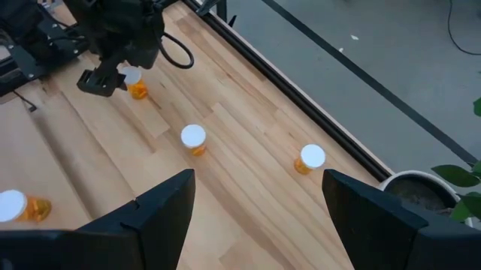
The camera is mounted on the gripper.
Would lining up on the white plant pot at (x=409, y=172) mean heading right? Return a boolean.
True
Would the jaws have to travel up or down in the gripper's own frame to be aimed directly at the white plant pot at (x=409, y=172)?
Down.
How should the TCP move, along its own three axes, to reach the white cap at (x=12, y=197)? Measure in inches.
Left 13.5 inches, down 6.0 inches, forward 8.0 inches.
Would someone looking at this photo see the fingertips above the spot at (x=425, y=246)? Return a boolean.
True.
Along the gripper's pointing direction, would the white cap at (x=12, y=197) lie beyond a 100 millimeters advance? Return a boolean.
True
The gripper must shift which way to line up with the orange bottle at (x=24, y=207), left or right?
Left.
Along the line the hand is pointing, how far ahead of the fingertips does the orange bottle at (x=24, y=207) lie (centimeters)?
Approx. 20.1 centimeters.
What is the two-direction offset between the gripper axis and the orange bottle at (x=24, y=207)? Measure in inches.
Left 12.9 inches, down 6.6 inches.
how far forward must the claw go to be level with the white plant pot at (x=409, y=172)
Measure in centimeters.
Approx. 23.1 centimeters.
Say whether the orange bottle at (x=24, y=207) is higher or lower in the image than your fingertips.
Lower.
